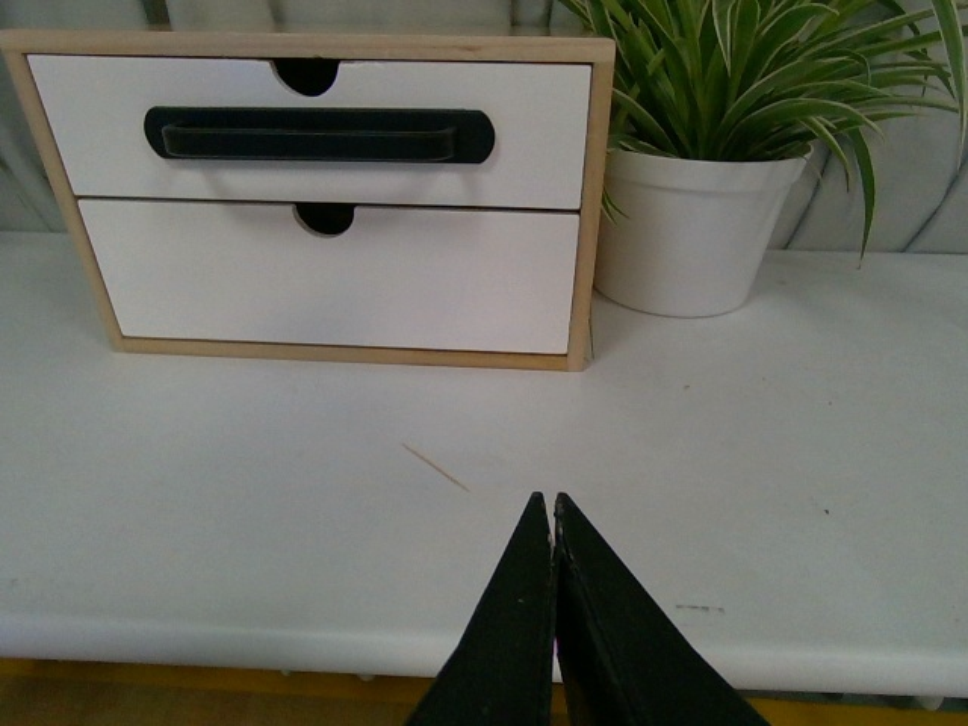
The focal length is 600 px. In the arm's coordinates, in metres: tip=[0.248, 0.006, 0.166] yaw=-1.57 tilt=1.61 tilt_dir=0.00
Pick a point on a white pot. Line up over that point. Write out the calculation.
White pot: at (690, 226)
Going straight down, the gripper lands: below the image
Error right in the image ≈ 0.149 m
Error up in the image ≈ 0.384 m
Image right, in the arm's axes = (cos(yaw), sin(yaw)) = (cos(-1.57), sin(-1.57)) = (0.001, -1.000)
Image up, in the arm's axes = (-sin(yaw), cos(yaw)) = (1.000, 0.001)
Move = error right · image right + error up · image up = 0.149 · (0.001, -1.000) + 0.384 · (1.000, 0.001) = (0.384, -0.149) m
Goal = tip + move = (0.248, 0.006) + (0.384, -0.149) = (0.632, -0.143) m
Length of the move = √(0.384² + (-0.149)²) = 0.412 m
Already lined up (within 0.02 m)? 0.412 ≥ 0.02, so no
